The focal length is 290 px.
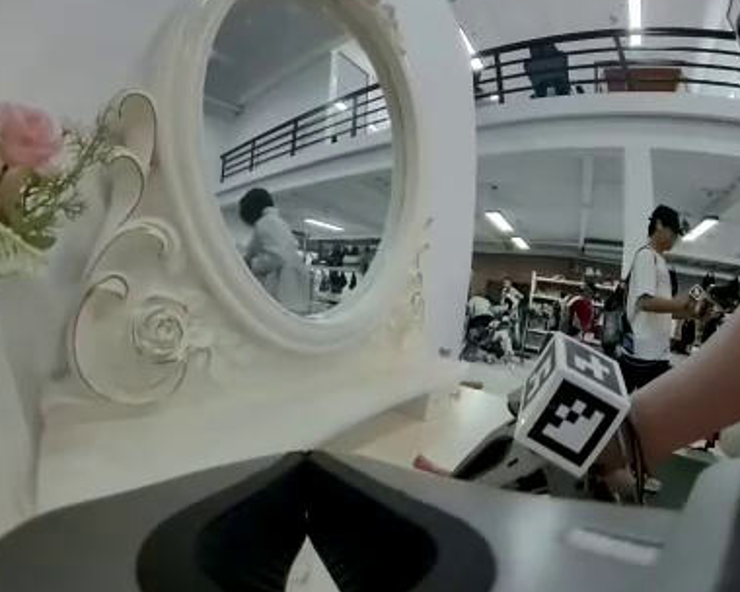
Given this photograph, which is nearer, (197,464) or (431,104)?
(197,464)

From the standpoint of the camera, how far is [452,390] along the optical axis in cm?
59.8

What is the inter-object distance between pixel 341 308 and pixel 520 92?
11.943 ft

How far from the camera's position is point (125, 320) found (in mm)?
211

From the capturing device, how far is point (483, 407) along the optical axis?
649 mm

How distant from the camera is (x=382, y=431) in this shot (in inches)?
18.96

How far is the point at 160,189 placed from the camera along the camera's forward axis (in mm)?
223

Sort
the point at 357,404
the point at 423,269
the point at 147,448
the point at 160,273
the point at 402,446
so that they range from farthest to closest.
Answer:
1. the point at 423,269
2. the point at 402,446
3. the point at 357,404
4. the point at 160,273
5. the point at 147,448

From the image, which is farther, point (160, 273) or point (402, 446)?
point (402, 446)

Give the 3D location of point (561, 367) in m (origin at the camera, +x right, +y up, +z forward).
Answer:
(0.138, -0.048, 0.196)

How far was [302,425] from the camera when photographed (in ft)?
0.967

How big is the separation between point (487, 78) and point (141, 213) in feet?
13.129

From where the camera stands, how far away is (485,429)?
54.2 cm

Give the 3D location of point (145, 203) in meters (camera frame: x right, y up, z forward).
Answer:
(-0.202, 0.090, 0.216)

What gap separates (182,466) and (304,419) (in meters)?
0.147

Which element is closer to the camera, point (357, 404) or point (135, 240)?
point (135, 240)

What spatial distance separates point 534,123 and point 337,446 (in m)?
3.289

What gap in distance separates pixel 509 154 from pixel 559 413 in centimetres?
331.4

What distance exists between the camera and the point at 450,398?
598 mm

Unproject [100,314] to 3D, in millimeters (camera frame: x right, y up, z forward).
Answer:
(-234, -14, 192)

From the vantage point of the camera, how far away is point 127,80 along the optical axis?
0.642 ft

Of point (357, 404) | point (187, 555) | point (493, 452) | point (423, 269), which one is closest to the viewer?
point (187, 555)

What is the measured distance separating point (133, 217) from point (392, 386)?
417mm
